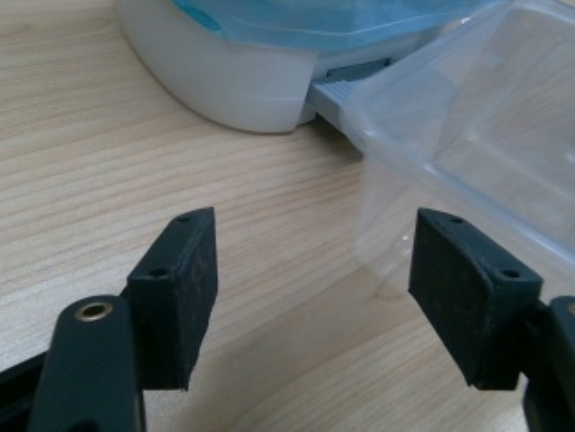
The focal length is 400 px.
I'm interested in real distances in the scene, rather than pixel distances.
* **direct distance the spot at [381, 253]–the spot at [178, 329]:** 10 centimeters
* **the spot at [292, 193] depth from viewpoint:** 17 centimeters
* **closer one (the spot at [318, 118], the spot at [258, 382]):** the spot at [258, 382]
* **the spot at [178, 329] depth (from camera):** 7 centimeters
* **depth order the spot at [381, 253] vs the spot at [399, 49] - farther:** the spot at [399, 49]
* **the spot at [399, 49] to the spot at [258, 382] straight line:** 16 centimeters
